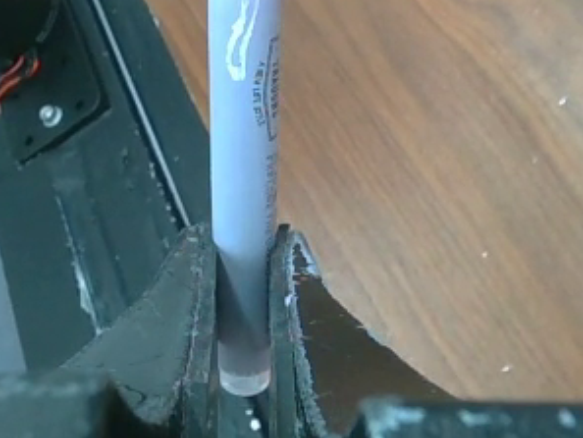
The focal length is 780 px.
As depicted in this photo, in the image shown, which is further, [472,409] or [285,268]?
[285,268]

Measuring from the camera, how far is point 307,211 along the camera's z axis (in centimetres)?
38.6

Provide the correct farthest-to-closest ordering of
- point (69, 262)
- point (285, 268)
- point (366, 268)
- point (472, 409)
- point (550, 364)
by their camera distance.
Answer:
point (69, 262)
point (366, 268)
point (550, 364)
point (285, 268)
point (472, 409)

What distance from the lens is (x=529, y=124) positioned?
35.4 centimetres

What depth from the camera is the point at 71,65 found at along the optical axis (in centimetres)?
47.3

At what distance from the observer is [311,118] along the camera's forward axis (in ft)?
1.325

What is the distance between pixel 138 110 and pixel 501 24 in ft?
0.699

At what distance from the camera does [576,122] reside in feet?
1.134

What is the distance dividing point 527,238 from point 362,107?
107 millimetres

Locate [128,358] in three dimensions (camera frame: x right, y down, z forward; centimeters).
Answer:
(-1.8, 1.5, 8.6)

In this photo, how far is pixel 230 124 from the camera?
121 millimetres

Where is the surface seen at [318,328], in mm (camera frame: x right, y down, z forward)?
(3, 13, 95)

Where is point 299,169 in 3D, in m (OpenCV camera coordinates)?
(0.004, -0.026, 0.396)

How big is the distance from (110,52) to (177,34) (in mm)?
49

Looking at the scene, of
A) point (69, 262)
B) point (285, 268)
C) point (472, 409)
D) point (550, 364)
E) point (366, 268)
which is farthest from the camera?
point (69, 262)

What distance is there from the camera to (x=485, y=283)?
0.340 m

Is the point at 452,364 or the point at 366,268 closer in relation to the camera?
the point at 452,364

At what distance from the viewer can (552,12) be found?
367 mm

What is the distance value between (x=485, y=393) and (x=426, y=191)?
0.307 ft

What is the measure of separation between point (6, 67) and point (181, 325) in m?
0.445

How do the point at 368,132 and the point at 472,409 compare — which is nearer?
the point at 472,409

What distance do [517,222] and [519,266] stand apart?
0.019m

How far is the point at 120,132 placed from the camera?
1.479 feet
